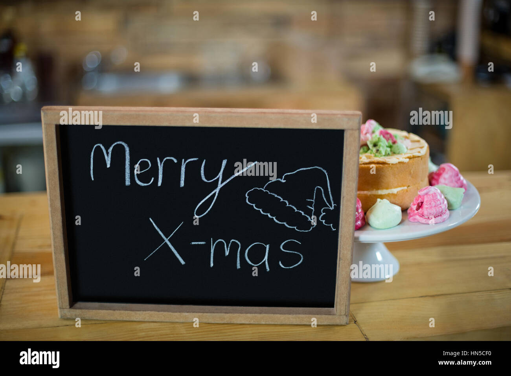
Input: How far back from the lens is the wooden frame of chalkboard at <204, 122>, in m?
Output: about 0.891 metres
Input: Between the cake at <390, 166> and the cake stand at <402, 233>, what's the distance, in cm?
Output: about 10.8 centimetres
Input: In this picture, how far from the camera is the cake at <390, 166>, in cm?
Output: about 103.0 centimetres
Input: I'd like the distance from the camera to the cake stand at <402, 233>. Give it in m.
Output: about 0.960 metres
